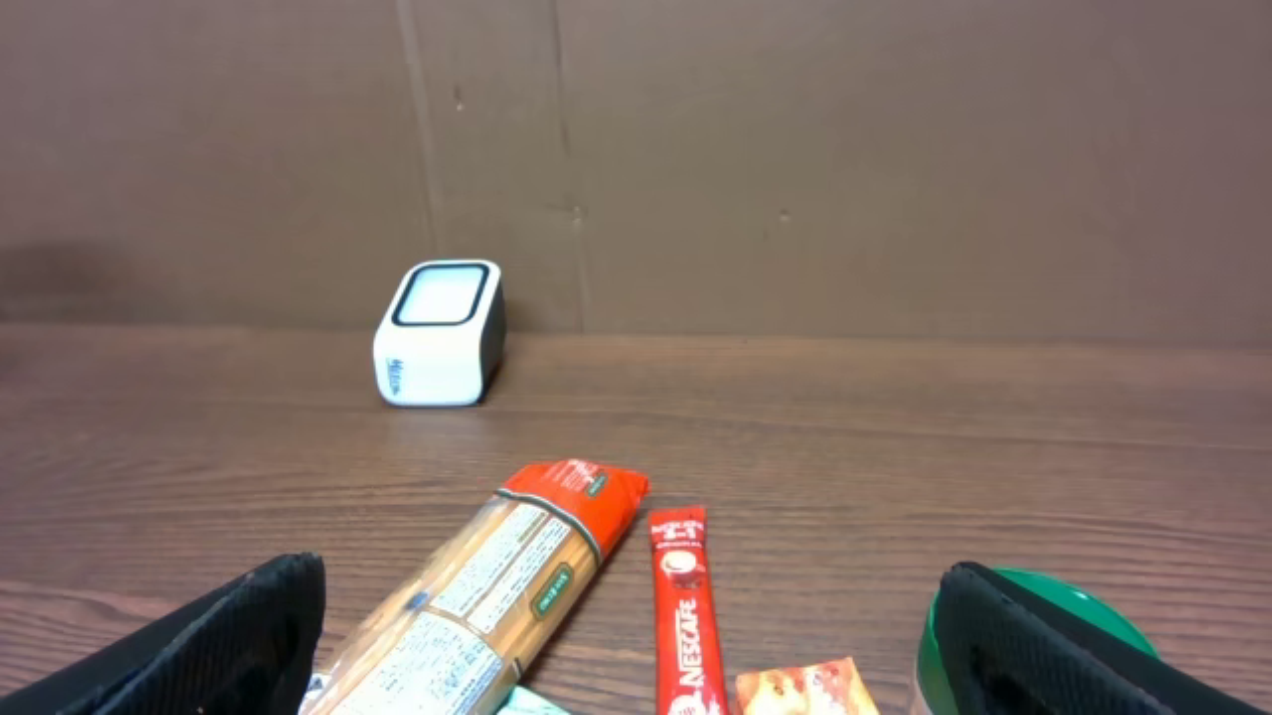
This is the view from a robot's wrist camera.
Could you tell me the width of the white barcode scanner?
A gripper closing on the white barcode scanner needs an opening of about 10.7 cm.
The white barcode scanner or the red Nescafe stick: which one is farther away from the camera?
Out of the white barcode scanner and the red Nescafe stick, the one further from the camera is the white barcode scanner.
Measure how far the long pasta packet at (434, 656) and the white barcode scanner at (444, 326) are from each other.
The distance separating the long pasta packet at (434, 656) and the white barcode scanner at (444, 326) is roughly 30.5 cm.
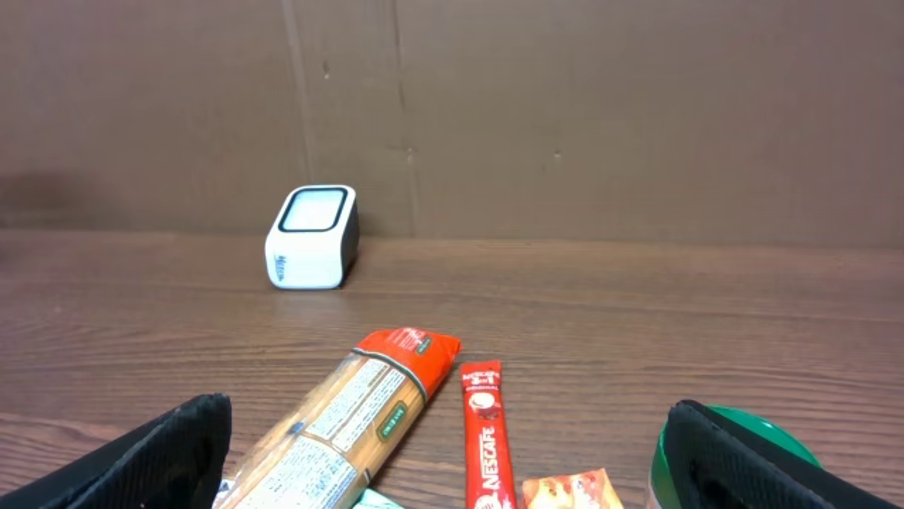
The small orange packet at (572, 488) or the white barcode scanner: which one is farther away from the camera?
Out of the small orange packet at (572, 488) and the white barcode scanner, the one further from the camera is the white barcode scanner.
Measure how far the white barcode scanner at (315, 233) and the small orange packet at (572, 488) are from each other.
The distance separating the white barcode scanner at (315, 233) and the small orange packet at (572, 488) is roughly 37.6 cm.
